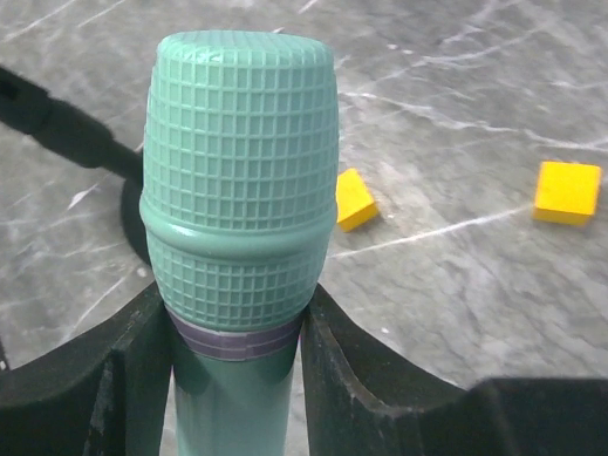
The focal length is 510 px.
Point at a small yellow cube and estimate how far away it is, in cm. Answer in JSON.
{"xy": [566, 197], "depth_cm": 24.9}
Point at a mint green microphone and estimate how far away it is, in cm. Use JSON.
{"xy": [241, 135], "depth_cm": 9.4}
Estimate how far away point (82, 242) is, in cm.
38.7
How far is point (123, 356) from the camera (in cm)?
9.1
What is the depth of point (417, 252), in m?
0.294
